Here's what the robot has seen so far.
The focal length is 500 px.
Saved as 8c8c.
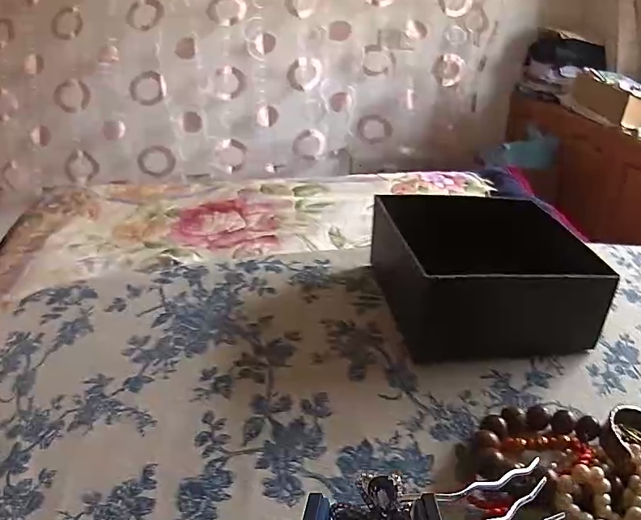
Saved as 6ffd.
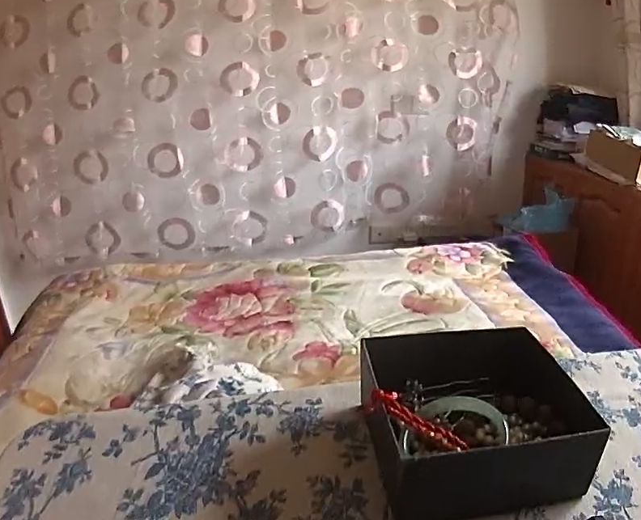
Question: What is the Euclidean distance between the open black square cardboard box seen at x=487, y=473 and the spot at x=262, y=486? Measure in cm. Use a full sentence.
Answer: A string stretched from the open black square cardboard box seen at x=487, y=473 to the spot at x=262, y=486 would measure 13.9 cm.

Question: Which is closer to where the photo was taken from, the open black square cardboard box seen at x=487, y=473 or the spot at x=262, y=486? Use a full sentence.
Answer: In this photo, of the open black square cardboard box seen at x=487, y=473 and the spot at x=262, y=486, the one closer to the camera is the open black square cardboard box seen at x=487, y=473.

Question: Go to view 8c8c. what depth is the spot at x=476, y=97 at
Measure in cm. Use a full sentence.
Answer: The z-distance from the camera to the spot at x=476, y=97 is 214.8 cm.

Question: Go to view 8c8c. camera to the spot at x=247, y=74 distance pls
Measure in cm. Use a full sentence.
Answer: The spot at x=247, y=74 is at a depth of 196.6 cm.

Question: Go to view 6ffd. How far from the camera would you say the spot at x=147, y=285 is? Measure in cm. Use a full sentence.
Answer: In camera coordinates, the spot at x=147, y=285 has a depth of 132.2 cm.

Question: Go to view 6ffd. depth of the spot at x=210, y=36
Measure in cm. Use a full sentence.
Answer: The distance from the camera to the spot at x=210, y=36 is 185.9 cm.

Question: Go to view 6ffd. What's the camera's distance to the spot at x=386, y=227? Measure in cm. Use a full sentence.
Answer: The scene depth at the spot at x=386, y=227 is 222.9 cm.

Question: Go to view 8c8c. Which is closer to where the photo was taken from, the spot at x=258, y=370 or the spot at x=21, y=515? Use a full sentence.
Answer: Between the spot at x=258, y=370 and the spot at x=21, y=515, the one that comes first in depth is the spot at x=21, y=515.

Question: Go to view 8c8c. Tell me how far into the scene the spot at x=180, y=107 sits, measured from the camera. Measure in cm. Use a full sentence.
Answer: The spot at x=180, y=107 lies at roughly 196.5 cm from the camera.

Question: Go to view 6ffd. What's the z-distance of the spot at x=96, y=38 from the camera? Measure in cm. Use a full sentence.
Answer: Along the camera's viewing axis, the spot at x=96, y=38 is 176.8 cm out.

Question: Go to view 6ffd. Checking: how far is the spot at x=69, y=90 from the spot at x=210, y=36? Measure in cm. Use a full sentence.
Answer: The real-world distance between the spot at x=69, y=90 and the spot at x=210, y=36 is approximately 60.7 cm.

